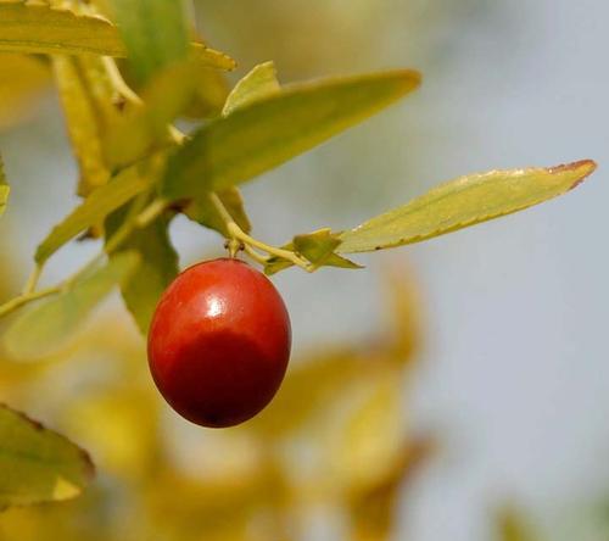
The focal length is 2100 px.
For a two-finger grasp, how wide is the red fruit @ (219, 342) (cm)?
roughly 2 centimetres

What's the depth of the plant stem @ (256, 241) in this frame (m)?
roughly 0.30 metres

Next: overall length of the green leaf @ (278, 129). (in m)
roughly 0.03 metres

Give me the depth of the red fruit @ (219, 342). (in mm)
roughly 289 millimetres

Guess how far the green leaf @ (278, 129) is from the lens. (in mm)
roughly 261 millimetres

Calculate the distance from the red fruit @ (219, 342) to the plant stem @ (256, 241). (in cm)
roughly 2 centimetres

